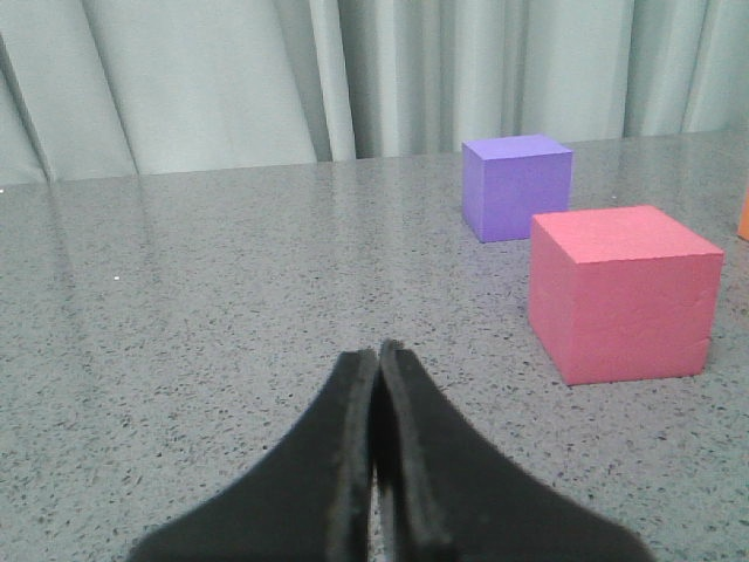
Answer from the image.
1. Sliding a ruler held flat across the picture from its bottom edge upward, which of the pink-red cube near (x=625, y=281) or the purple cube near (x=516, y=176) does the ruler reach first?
The pink-red cube.
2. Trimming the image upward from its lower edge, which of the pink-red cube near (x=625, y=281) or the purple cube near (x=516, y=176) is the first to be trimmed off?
The pink-red cube.
